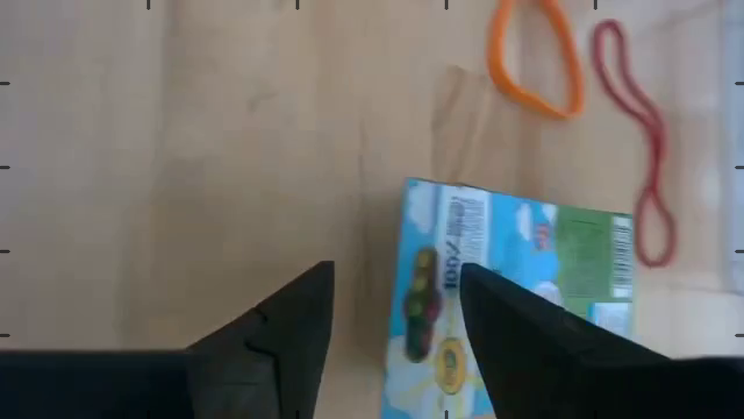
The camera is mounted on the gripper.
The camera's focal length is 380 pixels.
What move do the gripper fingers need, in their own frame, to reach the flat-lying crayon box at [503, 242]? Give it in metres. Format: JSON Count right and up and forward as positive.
{"right_m": 0.032, "up_m": 0.005, "forward_m": 0.012}

